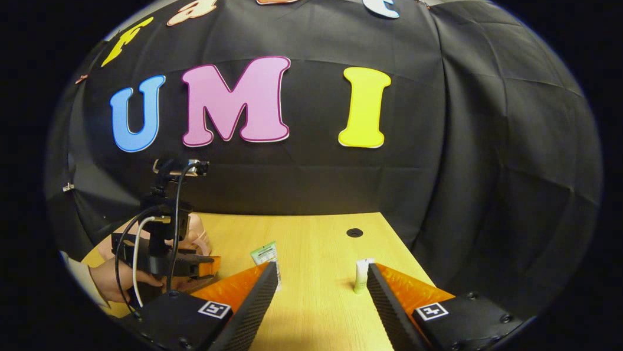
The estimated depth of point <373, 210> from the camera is 710 millimetres.
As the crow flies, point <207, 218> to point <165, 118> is 477 millimetres.
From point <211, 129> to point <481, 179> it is 942 millimetres.
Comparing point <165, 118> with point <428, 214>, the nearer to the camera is point <165, 118>.
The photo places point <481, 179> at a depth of 469 millimetres.
